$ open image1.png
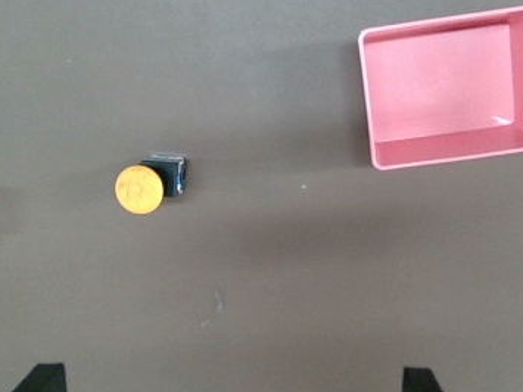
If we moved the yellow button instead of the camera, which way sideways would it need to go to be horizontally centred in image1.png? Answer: Right.
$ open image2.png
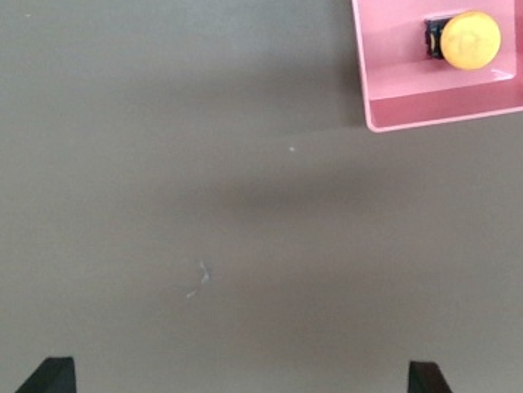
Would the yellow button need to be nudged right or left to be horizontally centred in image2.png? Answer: Left.
